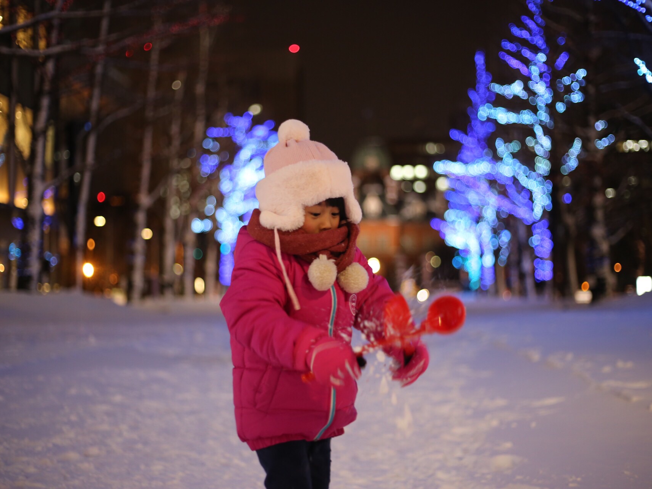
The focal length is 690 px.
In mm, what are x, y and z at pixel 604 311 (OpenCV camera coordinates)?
(6273, 1510, 15489)

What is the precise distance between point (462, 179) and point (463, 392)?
2783cm

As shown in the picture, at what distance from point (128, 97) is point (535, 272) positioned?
27.8 metres

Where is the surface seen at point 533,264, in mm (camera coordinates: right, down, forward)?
(11536, 1118, 38283)

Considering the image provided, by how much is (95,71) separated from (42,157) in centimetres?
284

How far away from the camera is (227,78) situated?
33.5 metres

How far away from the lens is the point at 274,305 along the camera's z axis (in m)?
2.32

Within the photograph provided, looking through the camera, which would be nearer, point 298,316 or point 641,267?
point 298,316

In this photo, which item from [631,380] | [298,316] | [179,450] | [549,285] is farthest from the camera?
[549,285]

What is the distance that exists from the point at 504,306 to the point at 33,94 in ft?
61.7

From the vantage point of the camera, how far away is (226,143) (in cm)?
3004

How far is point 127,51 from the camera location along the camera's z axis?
1184cm

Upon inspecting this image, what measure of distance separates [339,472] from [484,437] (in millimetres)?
1342

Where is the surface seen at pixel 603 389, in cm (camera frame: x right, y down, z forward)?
(247, 129, 611)

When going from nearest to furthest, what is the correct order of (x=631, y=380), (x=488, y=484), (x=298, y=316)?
(x=298, y=316), (x=488, y=484), (x=631, y=380)

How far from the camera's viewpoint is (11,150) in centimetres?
2276

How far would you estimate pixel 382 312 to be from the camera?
8.59ft

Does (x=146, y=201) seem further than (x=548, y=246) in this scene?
No

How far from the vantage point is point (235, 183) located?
104ft

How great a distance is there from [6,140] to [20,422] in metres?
17.5

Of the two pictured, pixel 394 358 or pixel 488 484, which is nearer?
pixel 394 358

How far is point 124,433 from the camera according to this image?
5.23 m

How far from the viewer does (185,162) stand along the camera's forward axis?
27.6 m
